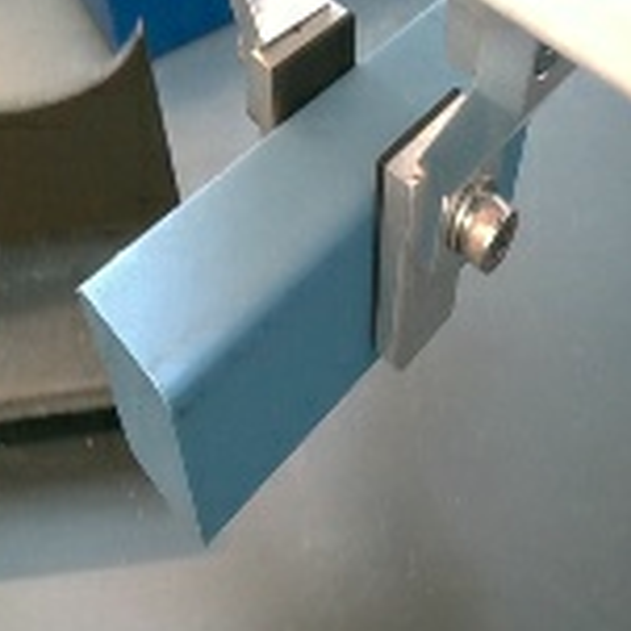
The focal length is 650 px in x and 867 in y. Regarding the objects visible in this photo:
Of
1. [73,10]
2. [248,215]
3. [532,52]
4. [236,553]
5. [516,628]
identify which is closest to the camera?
[532,52]

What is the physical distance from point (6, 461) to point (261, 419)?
0.17 m

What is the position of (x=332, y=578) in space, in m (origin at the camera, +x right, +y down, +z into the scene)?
(0.006, 0.067, 0.215)

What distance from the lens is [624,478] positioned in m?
0.23

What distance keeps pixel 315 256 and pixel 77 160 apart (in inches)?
7.87

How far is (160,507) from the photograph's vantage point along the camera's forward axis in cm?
23.3

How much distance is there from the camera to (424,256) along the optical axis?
0.395 feet

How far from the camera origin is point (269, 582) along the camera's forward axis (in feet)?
0.71

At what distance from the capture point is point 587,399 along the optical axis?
9.68 inches

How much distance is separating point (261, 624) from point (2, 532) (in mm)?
100

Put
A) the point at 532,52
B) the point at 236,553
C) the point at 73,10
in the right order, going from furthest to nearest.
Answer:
the point at 73,10 > the point at 236,553 > the point at 532,52

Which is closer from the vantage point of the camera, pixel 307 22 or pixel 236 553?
pixel 307 22

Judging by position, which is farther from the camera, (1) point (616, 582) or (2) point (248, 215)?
(1) point (616, 582)

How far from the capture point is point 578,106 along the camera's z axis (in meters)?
0.34

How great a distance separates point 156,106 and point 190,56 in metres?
0.12

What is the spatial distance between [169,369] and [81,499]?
0.16 metres

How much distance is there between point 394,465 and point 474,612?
1.93 inches

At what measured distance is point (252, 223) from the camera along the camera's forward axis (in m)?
0.12

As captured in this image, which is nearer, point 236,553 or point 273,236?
point 273,236

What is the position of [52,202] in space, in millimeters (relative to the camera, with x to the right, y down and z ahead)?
(-115, -37, 291)

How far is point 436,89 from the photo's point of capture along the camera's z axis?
13.5cm

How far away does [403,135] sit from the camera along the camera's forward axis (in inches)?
4.94

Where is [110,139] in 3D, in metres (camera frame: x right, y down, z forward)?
(-0.085, -0.054, 0.277)
